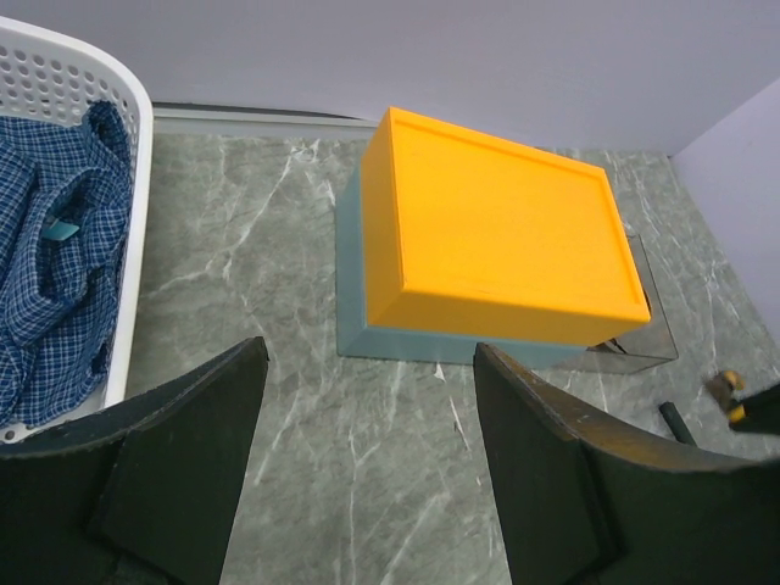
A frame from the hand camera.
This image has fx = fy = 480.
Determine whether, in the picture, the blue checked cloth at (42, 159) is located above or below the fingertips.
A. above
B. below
A.
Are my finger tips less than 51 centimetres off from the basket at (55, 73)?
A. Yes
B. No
A.
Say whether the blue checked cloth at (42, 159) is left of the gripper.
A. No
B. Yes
B.
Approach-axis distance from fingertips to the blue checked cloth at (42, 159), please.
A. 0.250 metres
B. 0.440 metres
A.
